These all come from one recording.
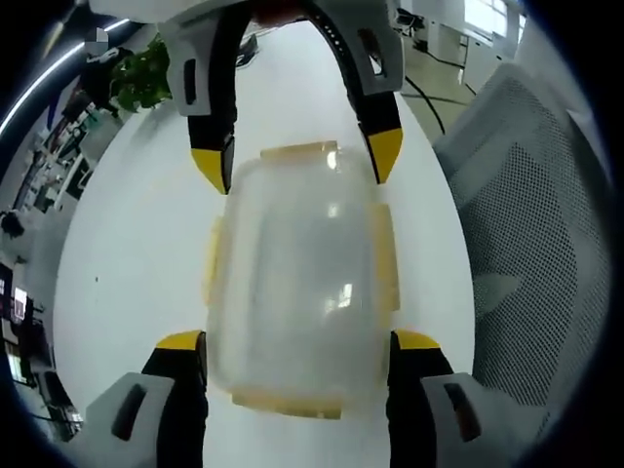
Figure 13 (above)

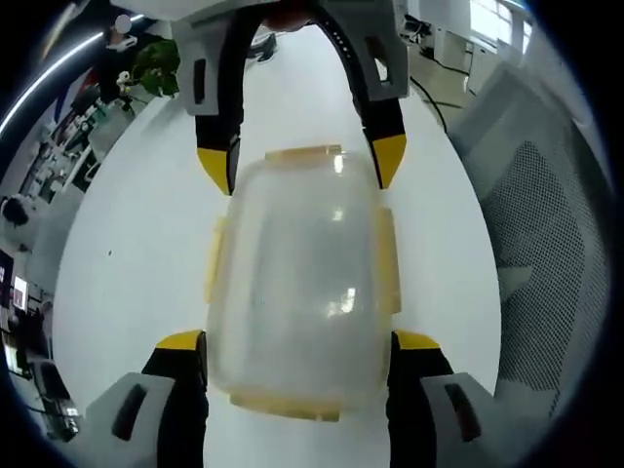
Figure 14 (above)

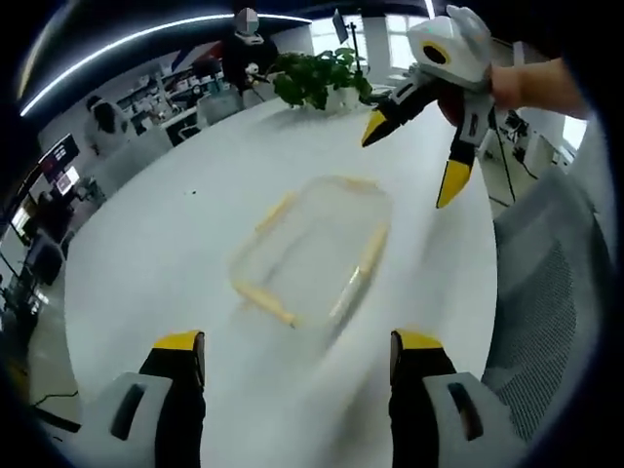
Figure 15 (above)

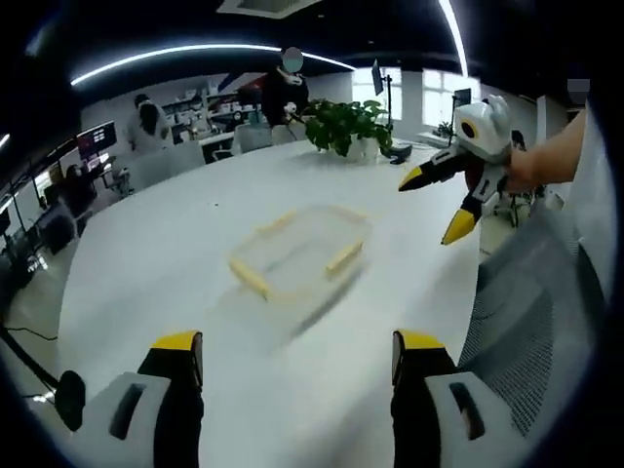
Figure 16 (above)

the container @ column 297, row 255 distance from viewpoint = 33cm
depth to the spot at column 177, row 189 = 68cm
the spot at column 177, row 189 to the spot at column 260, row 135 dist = 236cm
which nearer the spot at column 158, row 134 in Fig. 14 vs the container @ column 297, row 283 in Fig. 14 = the container @ column 297, row 283 in Fig. 14
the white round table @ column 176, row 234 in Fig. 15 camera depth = 34cm
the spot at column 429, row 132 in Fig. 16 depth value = 399cm
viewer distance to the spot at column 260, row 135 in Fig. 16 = 268cm
